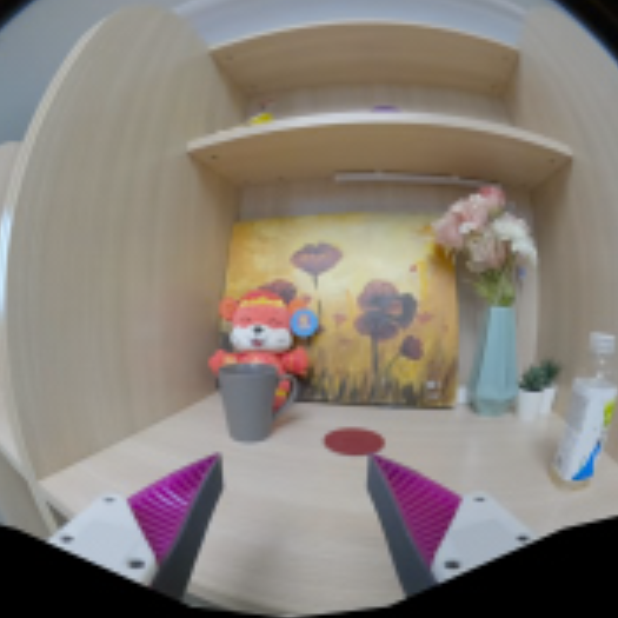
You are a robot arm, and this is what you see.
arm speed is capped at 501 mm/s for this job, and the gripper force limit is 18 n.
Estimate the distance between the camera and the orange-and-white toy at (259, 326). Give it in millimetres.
Approximately 532 millimeters.
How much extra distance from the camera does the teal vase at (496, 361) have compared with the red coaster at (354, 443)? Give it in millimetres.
64 millimeters behind.
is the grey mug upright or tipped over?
it's upright
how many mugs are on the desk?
just one
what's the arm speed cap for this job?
501 mm/s
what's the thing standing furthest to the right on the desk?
it's a clear plastic bottle with a label on it.
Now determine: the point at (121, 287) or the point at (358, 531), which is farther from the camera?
the point at (121, 287)
